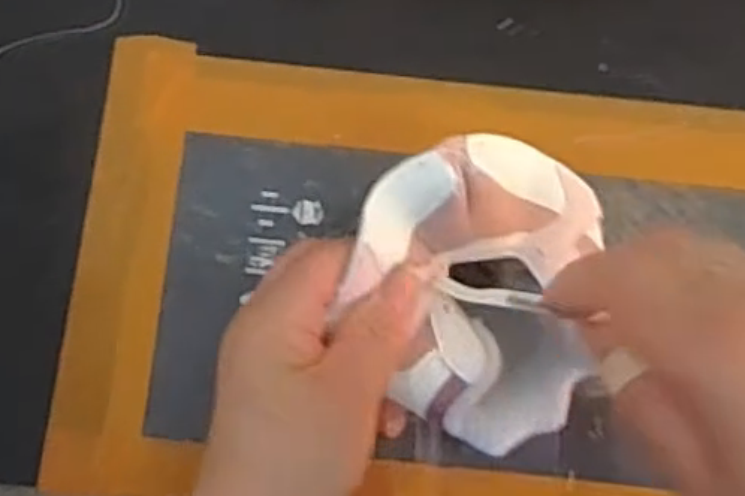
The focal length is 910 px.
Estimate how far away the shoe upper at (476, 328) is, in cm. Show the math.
Endpoints: (486, 135), (486, 457)
Physical span ≈ 13.2 cm
Apparent span = 457 - 135 = 322 px
Depth = focal length * physical span / apparent span = 910 * 13.2 / 322 = 37.3 cm
